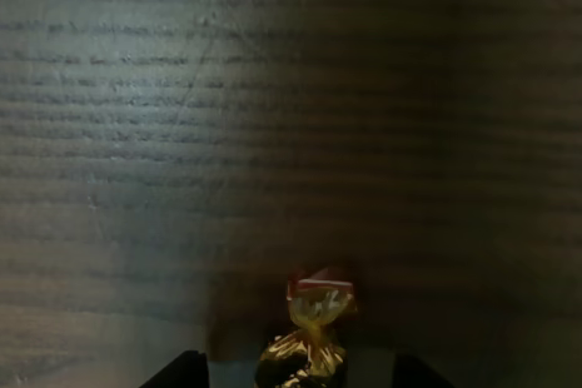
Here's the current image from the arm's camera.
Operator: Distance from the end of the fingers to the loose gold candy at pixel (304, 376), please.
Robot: Around 7 mm to the loose gold candy at pixel (304, 376).
